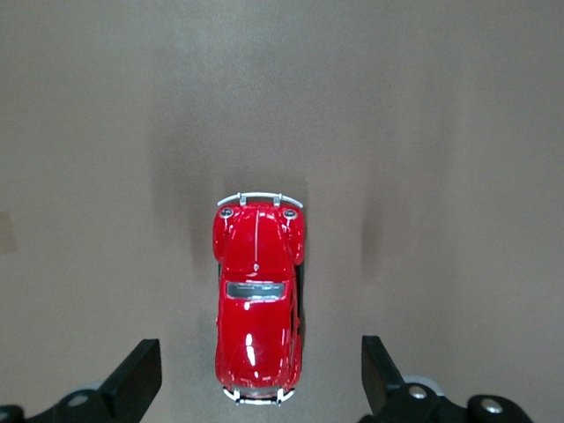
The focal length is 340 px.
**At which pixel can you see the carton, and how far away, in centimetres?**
no carton visible

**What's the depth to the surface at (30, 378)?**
19.6 centimetres

